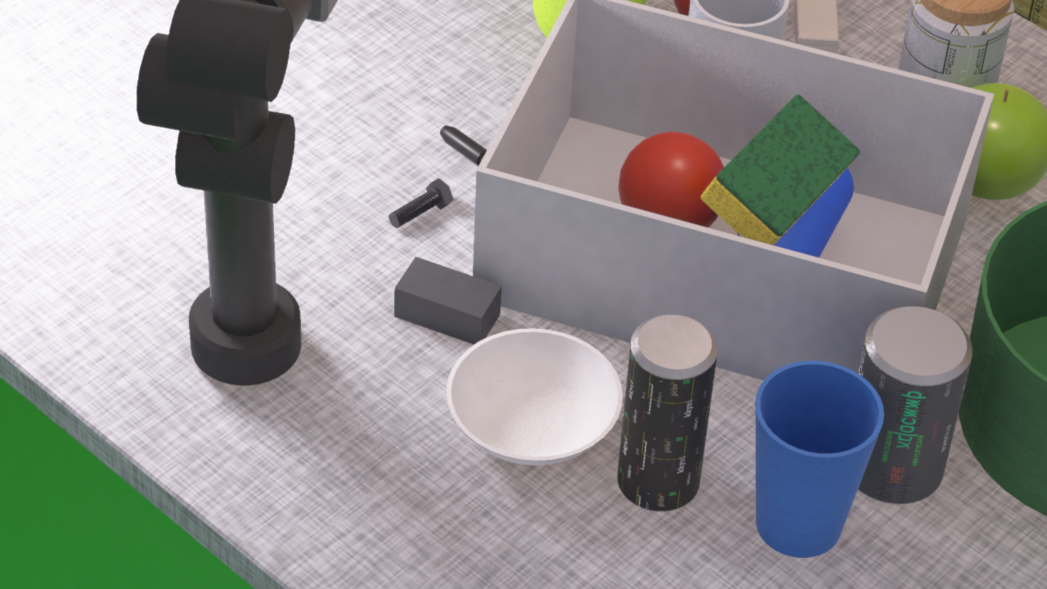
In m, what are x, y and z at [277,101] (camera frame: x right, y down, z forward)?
(-0.180, -0.141, 1.938)

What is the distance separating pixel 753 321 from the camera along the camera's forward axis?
1731mm

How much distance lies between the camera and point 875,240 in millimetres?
1859

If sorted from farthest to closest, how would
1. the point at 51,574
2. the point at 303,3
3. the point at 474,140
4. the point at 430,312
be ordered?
the point at 51,574
the point at 474,140
the point at 430,312
the point at 303,3

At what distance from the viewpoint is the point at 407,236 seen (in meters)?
1.847

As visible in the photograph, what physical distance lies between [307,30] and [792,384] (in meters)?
0.549

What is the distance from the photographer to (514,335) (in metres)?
1.746

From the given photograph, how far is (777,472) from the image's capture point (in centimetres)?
160.5

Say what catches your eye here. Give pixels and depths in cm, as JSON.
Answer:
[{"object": "cup", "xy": [803, 480], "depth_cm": 159.7}, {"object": "sponge", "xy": [779, 173], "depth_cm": 173.9}]

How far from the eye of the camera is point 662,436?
162.8cm

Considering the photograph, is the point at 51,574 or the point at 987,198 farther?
the point at 51,574

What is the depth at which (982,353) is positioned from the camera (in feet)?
5.504

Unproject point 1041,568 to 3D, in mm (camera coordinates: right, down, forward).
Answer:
(325, 172, 1665)

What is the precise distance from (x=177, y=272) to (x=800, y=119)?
1.431ft

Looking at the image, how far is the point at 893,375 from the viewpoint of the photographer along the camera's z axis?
1.613 meters

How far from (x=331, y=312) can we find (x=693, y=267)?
25.4cm

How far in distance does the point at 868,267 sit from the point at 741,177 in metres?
0.157

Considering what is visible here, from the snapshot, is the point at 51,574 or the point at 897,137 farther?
the point at 51,574
